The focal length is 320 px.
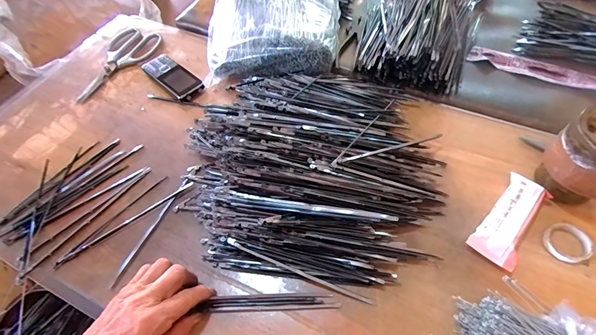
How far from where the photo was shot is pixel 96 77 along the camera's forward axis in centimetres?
54.4

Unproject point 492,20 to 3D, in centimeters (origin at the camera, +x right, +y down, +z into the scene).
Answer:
(37.0, -27.9, 59.8)

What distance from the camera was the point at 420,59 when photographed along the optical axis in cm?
47.6

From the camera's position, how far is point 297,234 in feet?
1.20

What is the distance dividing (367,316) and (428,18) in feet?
1.49

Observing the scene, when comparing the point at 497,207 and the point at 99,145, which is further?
the point at 99,145

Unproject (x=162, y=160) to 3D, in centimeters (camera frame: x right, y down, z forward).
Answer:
(-20.0, -1.1, 46.5)

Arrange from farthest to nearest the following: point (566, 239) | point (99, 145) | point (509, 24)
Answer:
point (509, 24) > point (99, 145) > point (566, 239)

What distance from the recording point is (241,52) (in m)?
0.50

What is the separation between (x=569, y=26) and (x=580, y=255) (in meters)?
0.44

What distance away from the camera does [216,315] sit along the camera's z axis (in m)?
0.35

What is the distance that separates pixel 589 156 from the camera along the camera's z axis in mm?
336

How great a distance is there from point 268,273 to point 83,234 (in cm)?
24.8

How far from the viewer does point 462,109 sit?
1.677ft

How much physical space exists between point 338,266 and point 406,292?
0.269ft

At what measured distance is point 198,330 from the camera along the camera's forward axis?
13.61 inches

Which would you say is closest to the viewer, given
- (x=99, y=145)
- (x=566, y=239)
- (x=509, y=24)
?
(x=566, y=239)

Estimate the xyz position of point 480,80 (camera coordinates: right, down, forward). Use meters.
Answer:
(0.300, -0.143, 0.518)

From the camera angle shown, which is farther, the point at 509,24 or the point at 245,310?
the point at 509,24

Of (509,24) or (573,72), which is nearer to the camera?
(573,72)

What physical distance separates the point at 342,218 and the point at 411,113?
23.4 cm

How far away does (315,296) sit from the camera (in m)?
0.36

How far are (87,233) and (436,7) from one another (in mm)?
617
